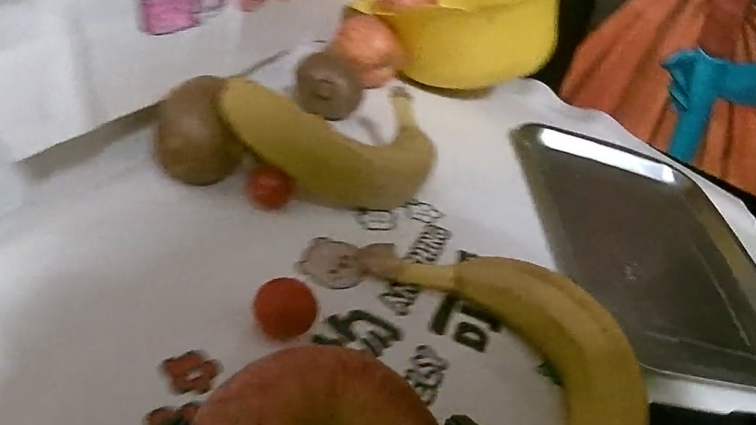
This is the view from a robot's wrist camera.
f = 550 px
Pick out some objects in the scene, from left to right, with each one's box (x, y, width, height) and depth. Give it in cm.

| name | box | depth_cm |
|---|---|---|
| brown kiwi | [154, 76, 90, 109] | 27.6 |
| yellow banana | [220, 78, 215, 131] | 28.2 |
| red cherry tomato | [246, 165, 48, 45] | 28.8 |
| red cherry tomato | [252, 277, 66, 64] | 22.2 |
| brown kiwi | [295, 51, 68, 70] | 37.7 |

